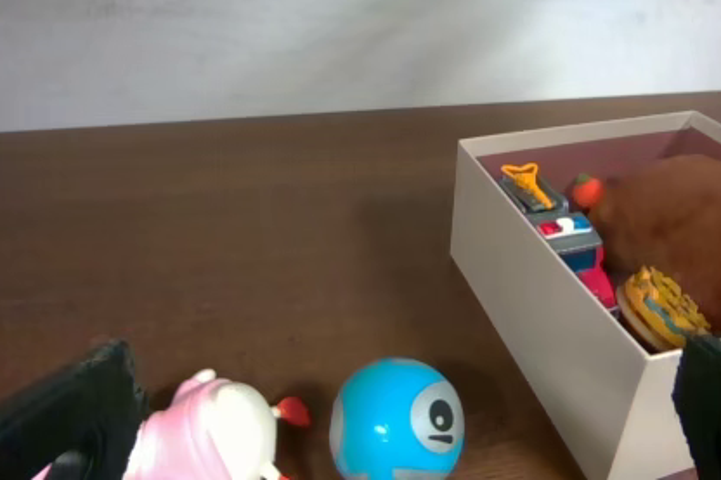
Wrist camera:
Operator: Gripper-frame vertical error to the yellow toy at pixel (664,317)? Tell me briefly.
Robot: Go 5.4 inches down.
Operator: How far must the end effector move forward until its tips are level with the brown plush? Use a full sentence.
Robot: The forward offset of the brown plush from the gripper's fingertips along the gripper's axis is 8.8 inches.
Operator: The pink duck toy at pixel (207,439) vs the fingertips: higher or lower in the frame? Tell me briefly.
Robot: The pink duck toy at pixel (207,439) is lower in the frame.
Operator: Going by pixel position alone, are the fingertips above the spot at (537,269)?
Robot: No.
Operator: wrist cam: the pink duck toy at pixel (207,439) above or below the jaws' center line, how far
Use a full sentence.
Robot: Seen from the wrist camera, the pink duck toy at pixel (207,439) sits off the gripper axis vertically, at 5.0 inches down.
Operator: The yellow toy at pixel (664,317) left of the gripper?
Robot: no
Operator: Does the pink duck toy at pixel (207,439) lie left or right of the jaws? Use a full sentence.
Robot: For alignment with the pink duck toy at pixel (207,439), the direction of travel is left.
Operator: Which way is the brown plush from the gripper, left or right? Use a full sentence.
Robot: In this image, the brown plush sits on the gripper's right.
